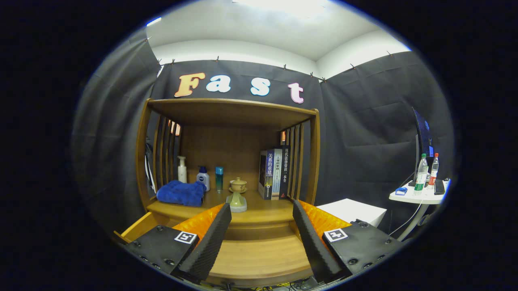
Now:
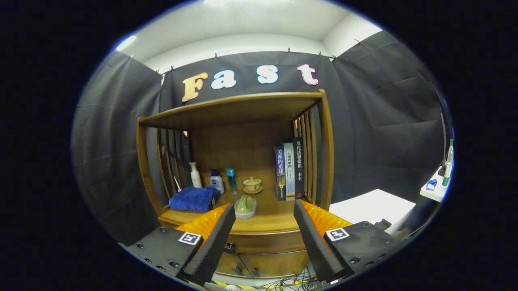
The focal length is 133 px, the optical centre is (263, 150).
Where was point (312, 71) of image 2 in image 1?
[300, 90]
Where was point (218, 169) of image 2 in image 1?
[206, 166]
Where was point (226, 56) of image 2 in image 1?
[226, 61]
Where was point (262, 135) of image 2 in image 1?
[252, 140]
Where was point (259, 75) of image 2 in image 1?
[252, 86]
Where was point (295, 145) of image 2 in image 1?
[284, 151]
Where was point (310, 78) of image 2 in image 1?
[297, 96]
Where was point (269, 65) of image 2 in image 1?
[263, 78]
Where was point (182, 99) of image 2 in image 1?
[174, 94]
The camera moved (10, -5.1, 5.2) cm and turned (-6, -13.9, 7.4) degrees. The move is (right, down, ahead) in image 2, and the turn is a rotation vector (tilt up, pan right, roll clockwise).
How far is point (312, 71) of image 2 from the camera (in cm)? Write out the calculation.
Match in image 1: (300, 90)
Lens distortion: too large to triangulate
Depth by eye ~ 99.6 cm
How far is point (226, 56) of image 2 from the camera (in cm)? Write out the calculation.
Match in image 1: (226, 61)
Lens distortion: too large to triangulate
Depth by eye ~ 96.9 cm
